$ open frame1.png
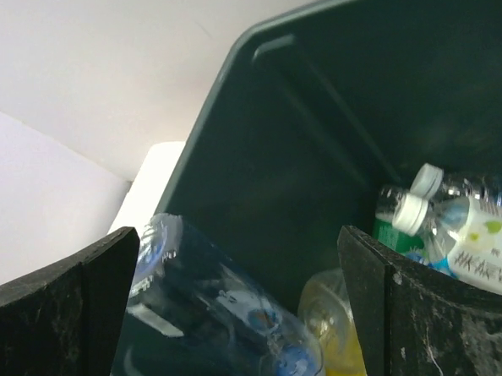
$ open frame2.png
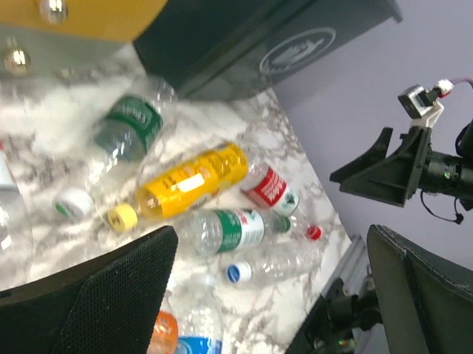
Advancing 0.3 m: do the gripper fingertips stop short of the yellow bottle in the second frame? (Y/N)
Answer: N.
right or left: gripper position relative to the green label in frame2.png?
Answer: Right.
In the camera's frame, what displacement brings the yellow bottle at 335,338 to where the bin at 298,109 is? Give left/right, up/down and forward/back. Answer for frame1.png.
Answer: Left: 0.014 m, up: 0.167 m, forward: 0.086 m.
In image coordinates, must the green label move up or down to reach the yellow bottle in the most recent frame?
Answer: Down.
